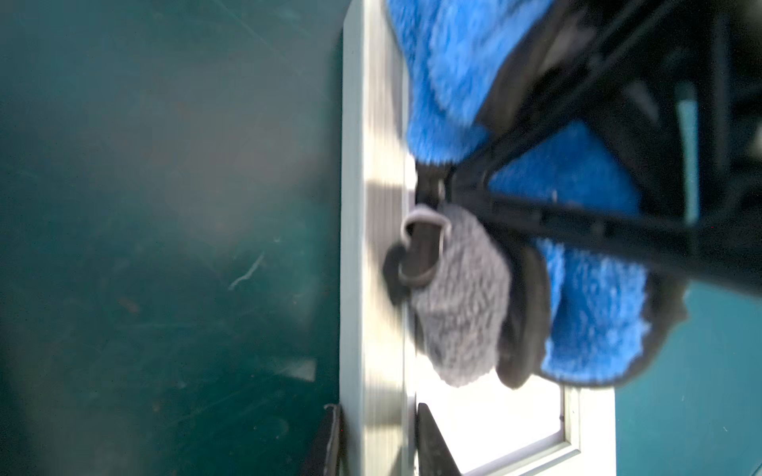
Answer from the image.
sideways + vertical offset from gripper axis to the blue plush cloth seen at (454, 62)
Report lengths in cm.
Right by 1.9 cm, up by 9.6 cm.
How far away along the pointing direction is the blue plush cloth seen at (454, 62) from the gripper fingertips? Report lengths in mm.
16 mm.
